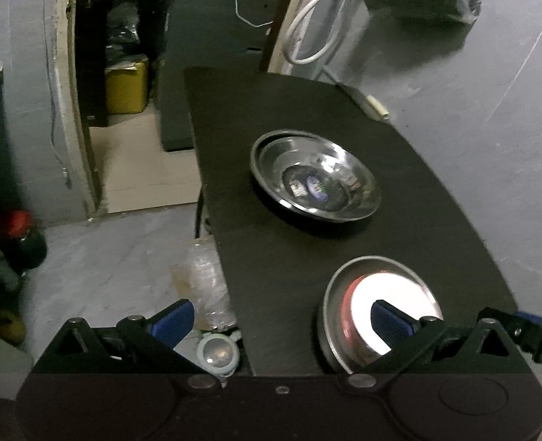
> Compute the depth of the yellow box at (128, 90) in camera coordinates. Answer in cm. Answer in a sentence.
The camera is separated from the yellow box at (128, 90) by 141 cm.
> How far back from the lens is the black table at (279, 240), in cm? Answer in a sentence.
Seen from the camera, the black table at (279, 240) lies at a depth of 29 cm.
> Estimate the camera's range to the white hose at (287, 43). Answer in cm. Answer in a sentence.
Seen from the camera, the white hose at (287, 43) lies at a depth of 66 cm.
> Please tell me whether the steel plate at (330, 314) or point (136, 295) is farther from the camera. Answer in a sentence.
Of the steel plate at (330, 314) and point (136, 295), the camera is farther from point (136, 295).
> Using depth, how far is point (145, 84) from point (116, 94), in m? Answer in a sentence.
distance from point (145, 84) to point (116, 94) is roughly 0.20 m
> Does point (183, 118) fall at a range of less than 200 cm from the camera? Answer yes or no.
yes
